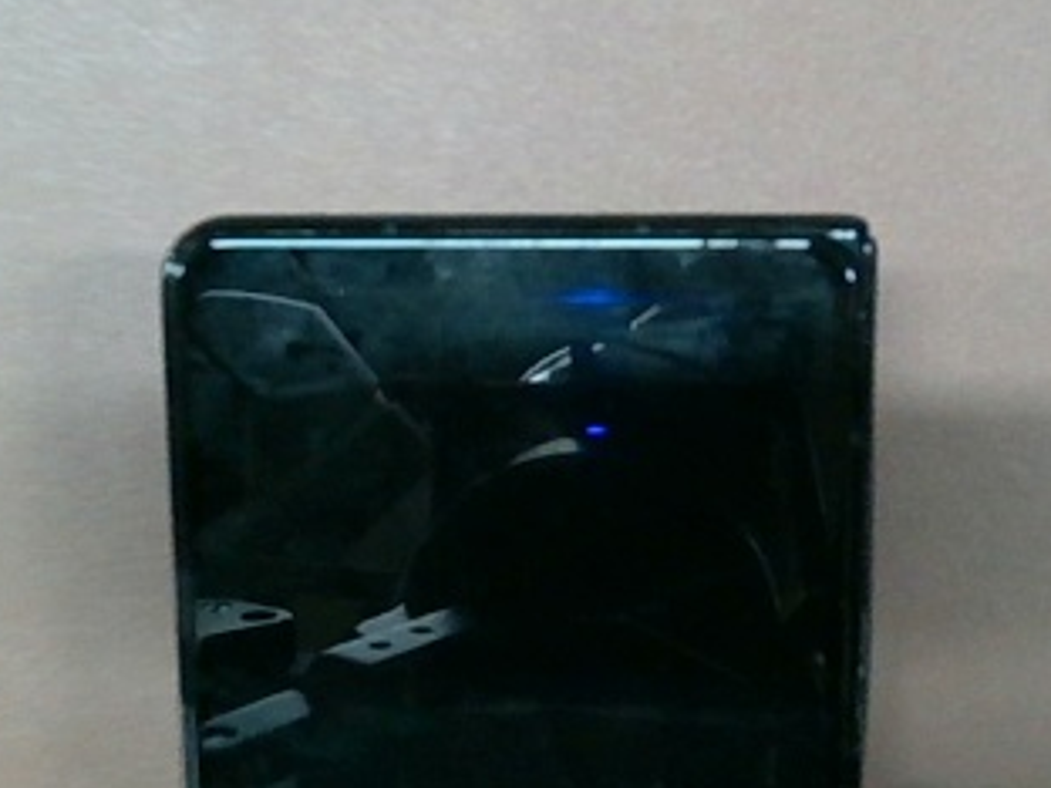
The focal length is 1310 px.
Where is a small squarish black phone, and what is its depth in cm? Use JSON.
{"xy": [517, 479], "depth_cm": 12.4}
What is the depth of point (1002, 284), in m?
0.165
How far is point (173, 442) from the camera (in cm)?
12.8
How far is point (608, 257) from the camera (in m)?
0.121
